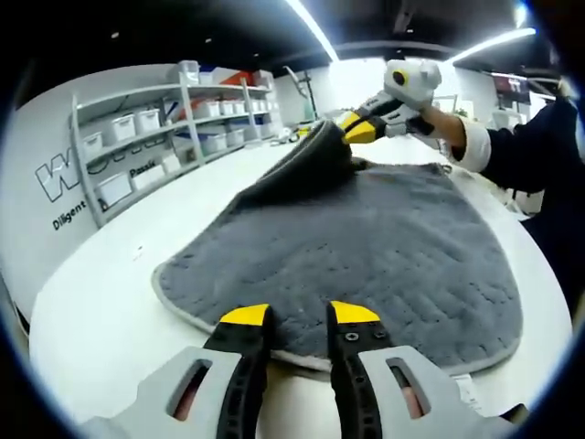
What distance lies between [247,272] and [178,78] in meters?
2.974

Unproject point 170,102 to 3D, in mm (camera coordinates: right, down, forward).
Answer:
(-1951, -1798, 2140)

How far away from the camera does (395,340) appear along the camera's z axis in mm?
83

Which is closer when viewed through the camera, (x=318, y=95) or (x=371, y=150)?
(x=371, y=150)

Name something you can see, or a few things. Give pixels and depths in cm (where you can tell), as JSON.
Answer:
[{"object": "dark grey towel", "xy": [366, 247], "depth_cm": 15.2}, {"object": "white table", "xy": [110, 294]}]

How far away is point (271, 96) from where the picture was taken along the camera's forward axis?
14.117 ft

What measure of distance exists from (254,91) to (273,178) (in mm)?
4252

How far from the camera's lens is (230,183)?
489 millimetres

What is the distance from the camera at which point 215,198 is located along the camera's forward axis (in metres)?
0.406

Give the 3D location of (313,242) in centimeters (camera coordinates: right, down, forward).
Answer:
(1.6, 2.2, 17.2)

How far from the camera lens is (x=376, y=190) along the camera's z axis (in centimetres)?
23.1

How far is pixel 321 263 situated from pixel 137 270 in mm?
259

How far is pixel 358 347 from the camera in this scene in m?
0.065

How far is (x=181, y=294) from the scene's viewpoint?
0.440ft

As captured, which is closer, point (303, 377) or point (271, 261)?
point (303, 377)

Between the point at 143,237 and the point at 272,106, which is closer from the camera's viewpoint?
the point at 143,237

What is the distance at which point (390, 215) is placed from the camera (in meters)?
0.180

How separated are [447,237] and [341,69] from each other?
6.352 m
